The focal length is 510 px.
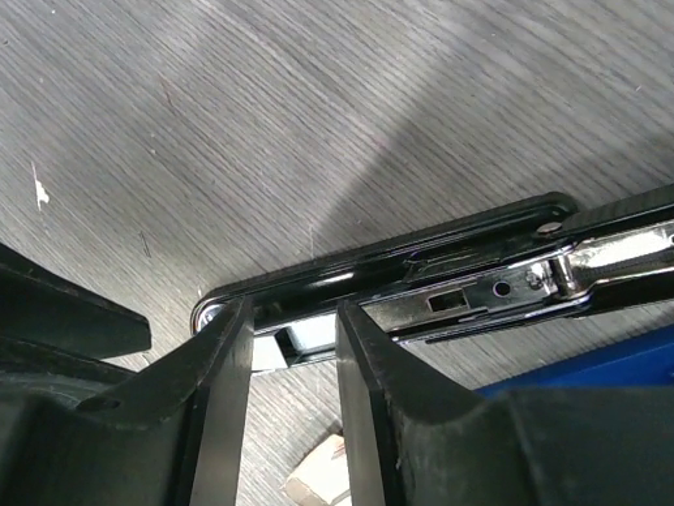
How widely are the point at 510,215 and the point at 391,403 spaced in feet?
0.318

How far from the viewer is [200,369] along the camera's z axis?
0.089 metres

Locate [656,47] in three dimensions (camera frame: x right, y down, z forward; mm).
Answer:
(81, -52, 135)

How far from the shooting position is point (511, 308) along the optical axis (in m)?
0.142

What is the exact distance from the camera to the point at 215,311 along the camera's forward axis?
0.681 ft

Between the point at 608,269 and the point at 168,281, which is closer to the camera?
the point at 608,269

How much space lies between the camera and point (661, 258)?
0.413 feet

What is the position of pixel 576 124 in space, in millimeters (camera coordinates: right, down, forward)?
(66, -36, 146)

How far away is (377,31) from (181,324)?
0.479ft

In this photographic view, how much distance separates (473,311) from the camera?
0.144 meters

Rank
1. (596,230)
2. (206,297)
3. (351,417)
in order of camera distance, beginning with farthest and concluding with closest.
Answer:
(206,297) > (596,230) > (351,417)

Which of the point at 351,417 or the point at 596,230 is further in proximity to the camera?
the point at 596,230

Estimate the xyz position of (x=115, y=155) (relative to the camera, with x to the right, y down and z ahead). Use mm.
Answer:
(-95, -42, 212)

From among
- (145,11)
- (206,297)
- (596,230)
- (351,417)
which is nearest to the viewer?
(351,417)

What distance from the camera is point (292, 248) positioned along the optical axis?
19.3 centimetres

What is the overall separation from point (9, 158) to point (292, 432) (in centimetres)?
18.8

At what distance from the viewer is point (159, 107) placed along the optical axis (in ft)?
0.644

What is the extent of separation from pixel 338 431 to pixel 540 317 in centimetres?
10.5

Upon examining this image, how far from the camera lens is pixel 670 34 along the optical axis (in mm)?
133

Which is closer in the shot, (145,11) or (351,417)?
(351,417)

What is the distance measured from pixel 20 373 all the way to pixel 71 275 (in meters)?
0.131

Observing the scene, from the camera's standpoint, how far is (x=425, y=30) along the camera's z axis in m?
0.153
